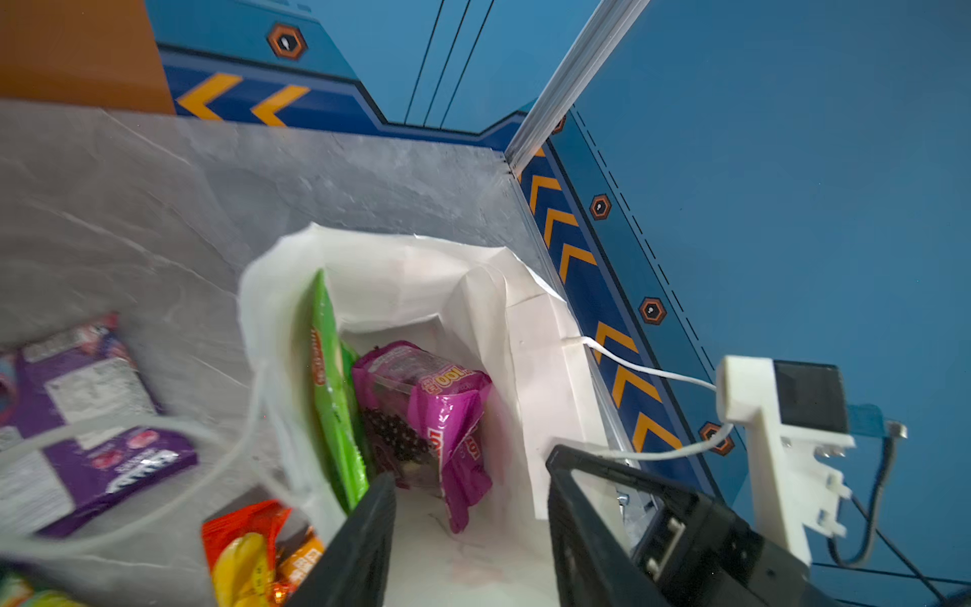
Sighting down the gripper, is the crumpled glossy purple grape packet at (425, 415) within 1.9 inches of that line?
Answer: no
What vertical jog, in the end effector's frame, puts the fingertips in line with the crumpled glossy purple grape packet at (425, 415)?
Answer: 110 millimetres down
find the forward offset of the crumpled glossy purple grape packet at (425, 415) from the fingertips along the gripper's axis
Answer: 141 millimetres
